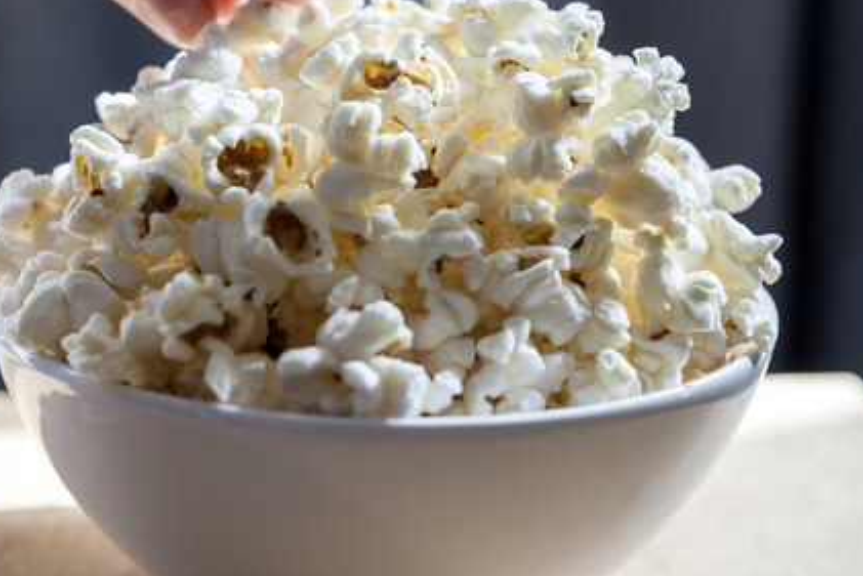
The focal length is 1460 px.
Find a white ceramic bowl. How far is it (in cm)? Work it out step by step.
Location: (372, 503)
Edge pixels: (70, 490), (673, 509)
Span in the image = √((673 − 70)² + (509 − 490)²) = 603 px
Physical span ≈ 13.1 cm
Distance = focal length × physical span / span in the image = 1460 × 13.1 / 603 = 31.7 cm
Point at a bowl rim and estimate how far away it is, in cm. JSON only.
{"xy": [240, 415], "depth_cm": 30.2}
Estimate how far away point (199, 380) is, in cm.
32.0
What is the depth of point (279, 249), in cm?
31.9
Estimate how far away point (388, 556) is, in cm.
31.6
